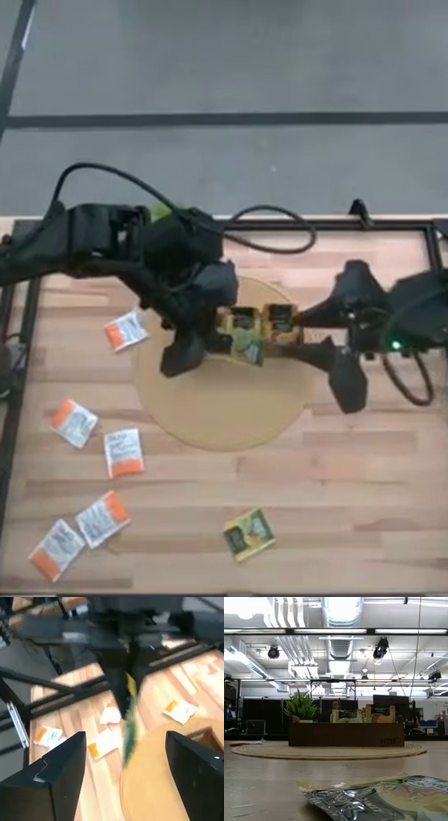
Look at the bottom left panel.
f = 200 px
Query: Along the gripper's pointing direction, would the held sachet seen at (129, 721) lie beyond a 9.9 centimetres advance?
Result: no
